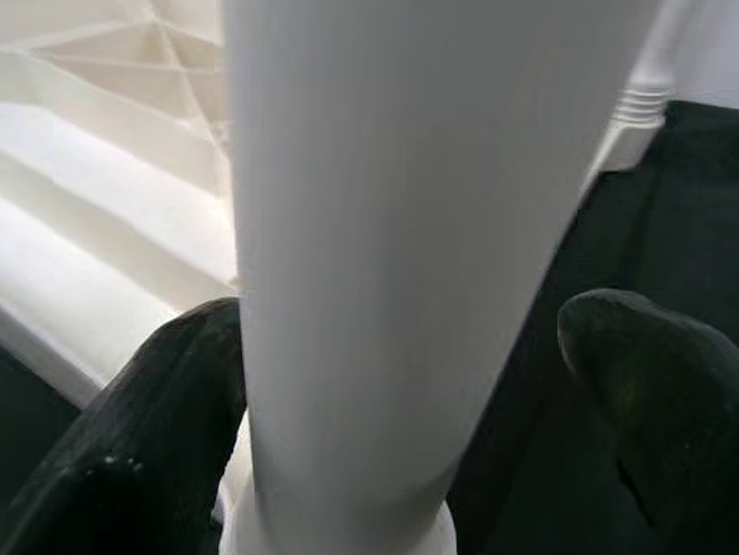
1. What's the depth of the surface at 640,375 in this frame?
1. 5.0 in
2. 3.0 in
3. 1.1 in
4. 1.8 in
2
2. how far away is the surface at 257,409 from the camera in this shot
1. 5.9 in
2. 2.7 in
2
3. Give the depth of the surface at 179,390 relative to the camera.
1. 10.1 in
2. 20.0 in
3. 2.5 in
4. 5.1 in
3
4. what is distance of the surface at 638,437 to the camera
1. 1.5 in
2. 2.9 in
2
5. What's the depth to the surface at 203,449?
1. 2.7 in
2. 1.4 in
1
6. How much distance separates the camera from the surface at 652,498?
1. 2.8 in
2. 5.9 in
1
